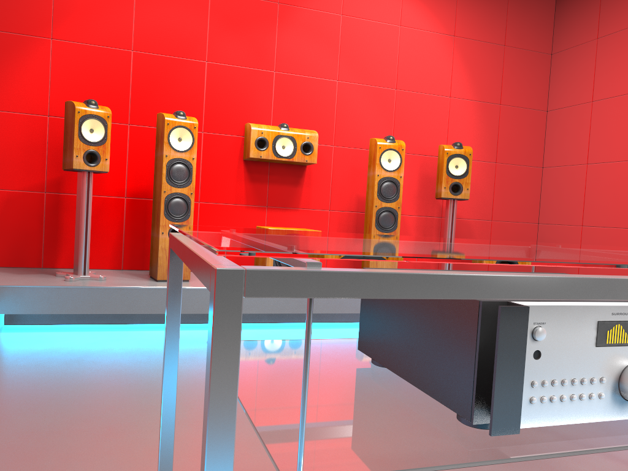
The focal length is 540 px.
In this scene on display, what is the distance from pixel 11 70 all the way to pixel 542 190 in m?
4.25

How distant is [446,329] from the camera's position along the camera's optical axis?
2.23 ft

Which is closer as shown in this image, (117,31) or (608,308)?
(608,308)

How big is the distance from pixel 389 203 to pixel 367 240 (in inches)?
120

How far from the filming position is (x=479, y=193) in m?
4.66

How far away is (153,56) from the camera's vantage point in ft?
12.3

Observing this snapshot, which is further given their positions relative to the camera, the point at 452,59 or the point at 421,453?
the point at 452,59

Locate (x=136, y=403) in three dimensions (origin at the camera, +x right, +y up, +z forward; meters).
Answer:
(-0.64, -0.61, 1.96)

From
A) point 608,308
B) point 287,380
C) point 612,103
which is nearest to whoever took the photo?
point 608,308

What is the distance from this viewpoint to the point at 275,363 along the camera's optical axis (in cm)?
87

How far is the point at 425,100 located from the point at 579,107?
50.4 inches

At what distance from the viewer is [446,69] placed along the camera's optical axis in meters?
4.48

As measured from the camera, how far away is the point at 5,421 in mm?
1744

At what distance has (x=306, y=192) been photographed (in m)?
4.15

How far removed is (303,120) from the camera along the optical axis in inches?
162

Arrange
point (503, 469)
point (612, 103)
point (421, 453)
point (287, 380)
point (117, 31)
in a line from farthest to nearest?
point (612, 103), point (117, 31), point (503, 469), point (287, 380), point (421, 453)

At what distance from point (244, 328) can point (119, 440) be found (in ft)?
5.46

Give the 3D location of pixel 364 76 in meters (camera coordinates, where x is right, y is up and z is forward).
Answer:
(0.40, 1.24, 4.25)

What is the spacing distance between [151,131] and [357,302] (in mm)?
1838

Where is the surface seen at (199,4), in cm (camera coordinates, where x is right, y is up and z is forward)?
(-81, 162, 382)

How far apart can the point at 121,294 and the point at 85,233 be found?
0.49 metres

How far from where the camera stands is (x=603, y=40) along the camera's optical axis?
4285mm

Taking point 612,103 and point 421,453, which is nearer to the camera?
point 421,453
